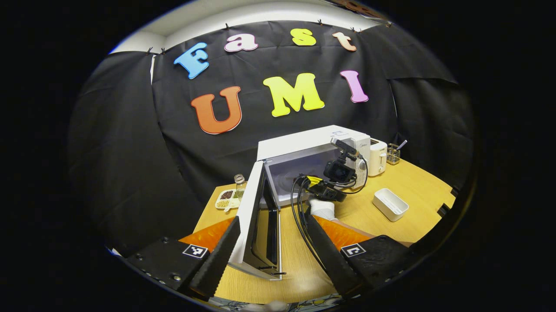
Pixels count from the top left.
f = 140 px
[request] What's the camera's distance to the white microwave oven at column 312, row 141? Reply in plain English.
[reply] 19.6 in, roughly.
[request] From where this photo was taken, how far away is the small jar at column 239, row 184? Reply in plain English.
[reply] Approximately 16.6 in.
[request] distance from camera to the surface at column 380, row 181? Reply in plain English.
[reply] It's roughly 19.6 in from the lens.
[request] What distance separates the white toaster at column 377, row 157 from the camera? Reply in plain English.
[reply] It's 19.4 in away.
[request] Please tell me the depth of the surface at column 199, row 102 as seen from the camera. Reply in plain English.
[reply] 27.6 in or so.
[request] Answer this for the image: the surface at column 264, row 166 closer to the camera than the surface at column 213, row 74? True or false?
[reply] true
